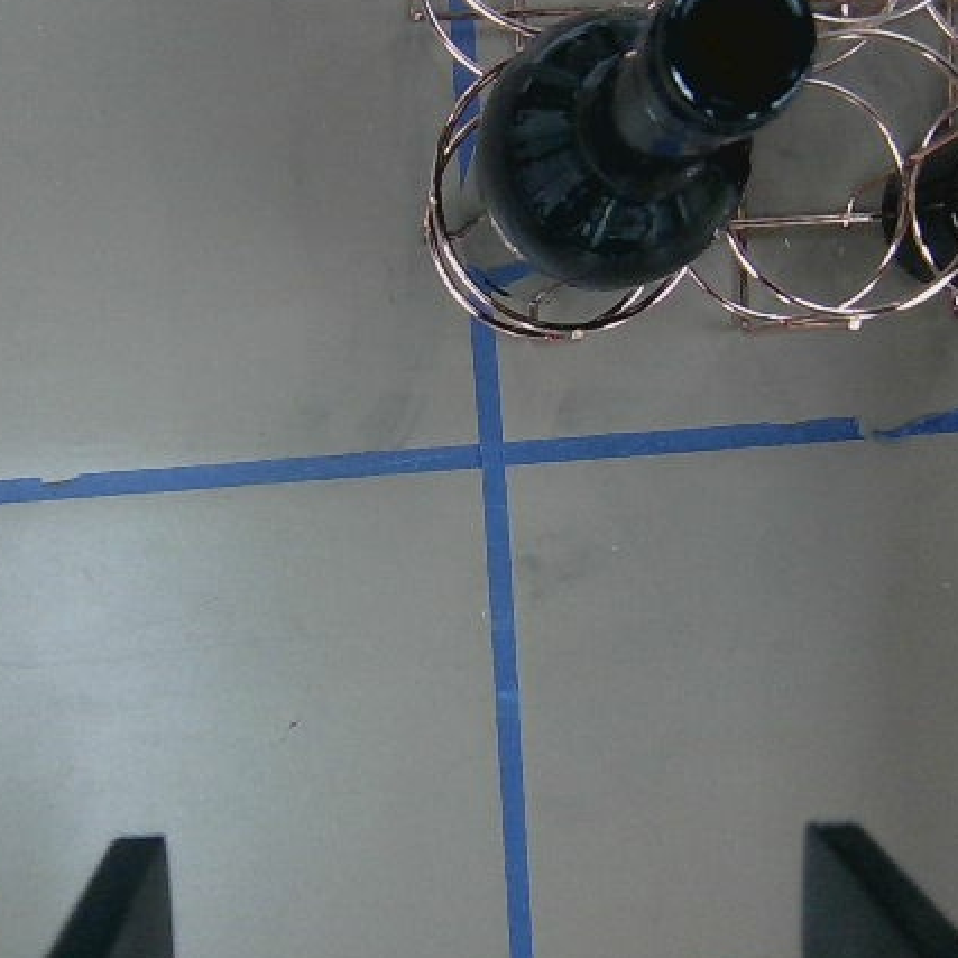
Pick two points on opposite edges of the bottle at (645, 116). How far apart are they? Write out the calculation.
True size ≈ 6.6 cm
Edges: (520, 53), (748, 169)
Apparent size = √((748 − 520)² + (169 − 53)²) = 256 px
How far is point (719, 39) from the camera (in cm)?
17.4
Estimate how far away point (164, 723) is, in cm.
44.6
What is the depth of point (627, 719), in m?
0.445
